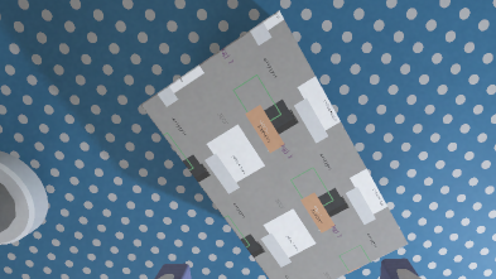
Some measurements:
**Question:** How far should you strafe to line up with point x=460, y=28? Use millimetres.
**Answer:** Right 141 mm.

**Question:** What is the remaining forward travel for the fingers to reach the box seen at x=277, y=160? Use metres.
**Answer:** Approximately 0.113 m.

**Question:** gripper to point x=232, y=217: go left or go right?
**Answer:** Left.

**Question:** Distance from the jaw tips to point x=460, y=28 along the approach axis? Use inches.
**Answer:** Approximately 7.5 in.

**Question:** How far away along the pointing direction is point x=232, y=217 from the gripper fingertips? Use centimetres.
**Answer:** Approximately 11.4 cm.

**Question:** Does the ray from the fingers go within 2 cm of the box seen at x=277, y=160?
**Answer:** Yes.

